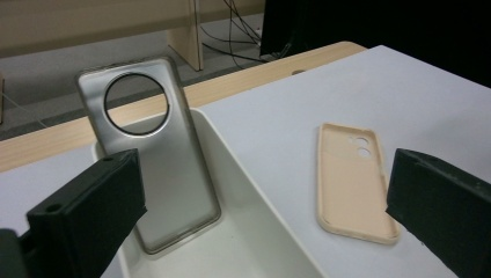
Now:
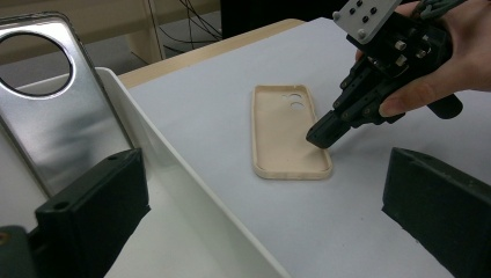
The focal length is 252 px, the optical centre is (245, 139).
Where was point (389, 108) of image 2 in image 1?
out of view
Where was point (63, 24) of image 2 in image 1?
[166, 66]
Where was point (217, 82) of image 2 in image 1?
[280, 113]
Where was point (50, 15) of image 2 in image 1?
[157, 57]
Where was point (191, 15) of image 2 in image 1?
[233, 16]
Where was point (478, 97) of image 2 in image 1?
out of view
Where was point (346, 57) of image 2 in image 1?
[412, 96]
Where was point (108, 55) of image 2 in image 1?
[146, 45]
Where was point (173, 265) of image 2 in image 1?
out of view
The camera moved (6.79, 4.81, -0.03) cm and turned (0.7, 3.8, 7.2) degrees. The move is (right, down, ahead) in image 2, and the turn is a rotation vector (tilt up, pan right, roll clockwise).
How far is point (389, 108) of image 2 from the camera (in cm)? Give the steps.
Same point in image 1: out of view, so can't triangulate
Depth by eye: about 20.5 cm
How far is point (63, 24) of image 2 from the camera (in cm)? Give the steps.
Same point in image 1: (166, 66)
Lens distortion: small
With the camera's turn undone = (166, 66) rotated by (-0.7, -3.8, -7.2) degrees = (139, 79)
Parallax in x = 139 - 63 = 76 px
Pixels from centre = 139 - 245 = -106 px
Depth = (focal length * move right - pixels from centre * move ahead) / parallax = (252 * 6.79 - (-106) * (-0.03)) / 76 = (1711.08 - 3.18) / 76 = 1707.9 / 76 = 22.5 cm
